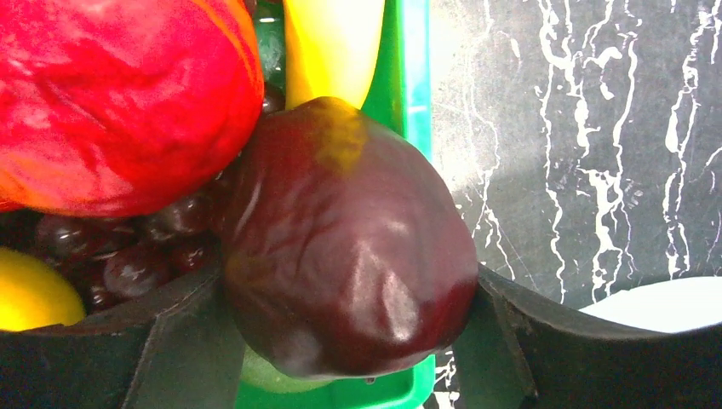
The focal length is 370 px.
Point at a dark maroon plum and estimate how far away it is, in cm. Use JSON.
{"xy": [349, 247], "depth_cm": 8.6}
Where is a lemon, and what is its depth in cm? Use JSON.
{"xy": [30, 294], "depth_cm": 10.7}
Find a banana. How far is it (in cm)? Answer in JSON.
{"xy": [328, 47], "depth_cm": 11.9}
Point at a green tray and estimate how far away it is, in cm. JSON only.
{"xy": [409, 77], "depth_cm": 13.4}
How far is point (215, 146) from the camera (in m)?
0.09
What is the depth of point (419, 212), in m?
0.10
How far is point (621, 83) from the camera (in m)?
0.22
